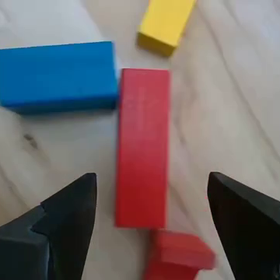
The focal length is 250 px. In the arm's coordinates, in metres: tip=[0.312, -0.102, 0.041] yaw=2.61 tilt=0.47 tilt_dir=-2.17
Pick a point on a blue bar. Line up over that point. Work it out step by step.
Blue bar: at (56, 75)
Spot straight below the gripper: (144, 181)
Error right in the picture ≈ -0.046 m
Error up in the picture ≈ 0.053 m
Picture right, in the arm's axes = (cos(yaw), sin(yaw)) = (cos(2.61), sin(2.61)) = (-0.862, 0.507)
Picture up, in the arm's axes = (-sin(yaw), cos(yaw)) = (-0.507, -0.862)
Move = error right × picture right + error up × picture up = -0.046 × (-0.862, 0.507) + 0.053 × (-0.507, -0.862) = (0.013, -0.069) m
Target = tip + move = (0.312, -0.102) + (0.013, -0.069) = (0.325, -0.171) m
Distance to move = √(0.013² + (-0.069)²) = 0.070 m
Lined up already (within 0.02 m)? 0.070 ≥ 0.02, so no
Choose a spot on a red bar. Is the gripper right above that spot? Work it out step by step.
Red bar: at (142, 144)
Spot straight below the gripper: (144, 181)
Error right in the picture ≈ -0.001 m
Error up in the picture ≈ 0.020 m
Picture right, in the arm's axes = (cos(yaw), sin(yaw)) = (cos(2.61), sin(2.61)) = (-0.862, 0.507)
Picture up, in the arm's axes = (-sin(yaw), cos(yaw)) = (-0.507, -0.862)
Move = error right × picture right + error up × picture up = -0.001 × (-0.862, 0.507) + 0.020 × (-0.507, -0.862) = (-0.009, -0.018) m
Target = tip + move = (0.312, -0.102) + (-0.009, -0.018) = (0.303, -0.120) m
Distance to move = √((-0.009)² + (-0.018)²) = 0.02012 m
Lined up (within 0.02 m)? 0.02012 ≥ 0.02, so no
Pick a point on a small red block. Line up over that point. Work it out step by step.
Small red block: at (180, 253)
Spot straight below the gripper: (144, 181)
Error right in the picture ≈ 0.017 m
Error up in the picture ≈ -0.035 m
Picture right, in the arm's axes = (cos(yaw), sin(yaw)) = (cos(2.61), sin(2.61)) = (-0.862, 0.507)
Picture up, in the arm's axes = (-sin(yaw), cos(yaw)) = (-0.507, -0.862)
Move = error right × picture right + error up × picture up = 0.017 × (-0.862, 0.507) + (-0.035) × (-0.507, -0.862) = (0.003, 0.039) m
Target = tip + move = (0.312, -0.102) + (0.003, 0.039) = (0.315, -0.063) m
Distance to move = √(0.003² + 0.039²) = 0.039 m
Lined up already (within 0.02 m)? 0.039 ≥ 0.02, so no
